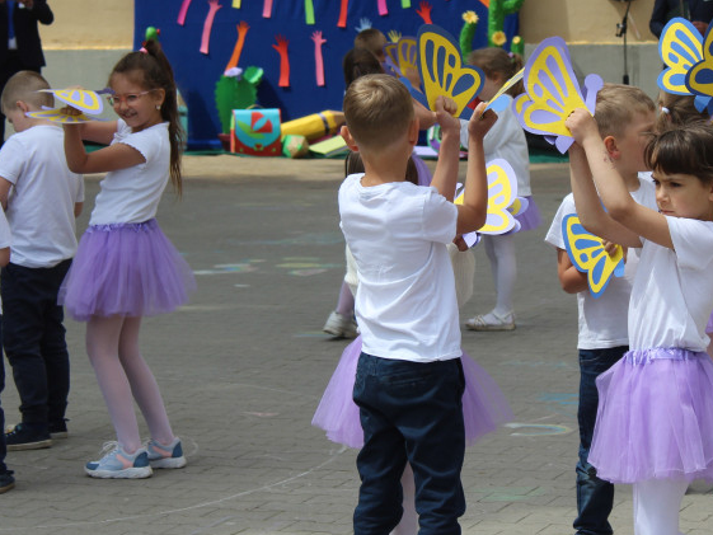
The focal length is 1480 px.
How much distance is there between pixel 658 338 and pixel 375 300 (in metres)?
0.76

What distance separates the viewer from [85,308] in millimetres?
5687

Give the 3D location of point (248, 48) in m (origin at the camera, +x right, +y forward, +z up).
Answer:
(-1.31, 17.89, 2.66)

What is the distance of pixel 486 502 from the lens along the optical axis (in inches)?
211

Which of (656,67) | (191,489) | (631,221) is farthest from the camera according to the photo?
(656,67)

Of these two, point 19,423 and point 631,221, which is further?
point 19,423

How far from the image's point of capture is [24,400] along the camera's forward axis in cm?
625

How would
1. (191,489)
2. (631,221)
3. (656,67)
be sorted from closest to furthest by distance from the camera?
(631,221) < (191,489) < (656,67)

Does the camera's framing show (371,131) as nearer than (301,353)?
Yes

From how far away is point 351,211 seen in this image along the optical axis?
13.2 feet

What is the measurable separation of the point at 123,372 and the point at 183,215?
7188 millimetres

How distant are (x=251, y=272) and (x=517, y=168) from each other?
2.67 meters

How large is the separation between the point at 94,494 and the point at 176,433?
0.87m

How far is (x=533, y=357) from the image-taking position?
305 inches

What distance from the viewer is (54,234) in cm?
632

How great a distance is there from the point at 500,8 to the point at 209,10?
367 cm

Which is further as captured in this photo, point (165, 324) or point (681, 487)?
point (165, 324)

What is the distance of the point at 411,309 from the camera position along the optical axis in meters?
3.97

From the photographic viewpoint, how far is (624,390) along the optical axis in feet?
12.7

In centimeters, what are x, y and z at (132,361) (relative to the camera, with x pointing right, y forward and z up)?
(-89, 588, -37)

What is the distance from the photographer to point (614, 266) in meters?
4.42

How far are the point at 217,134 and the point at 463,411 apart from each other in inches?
554

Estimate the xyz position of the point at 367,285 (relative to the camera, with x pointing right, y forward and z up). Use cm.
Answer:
(3, 406, -5)
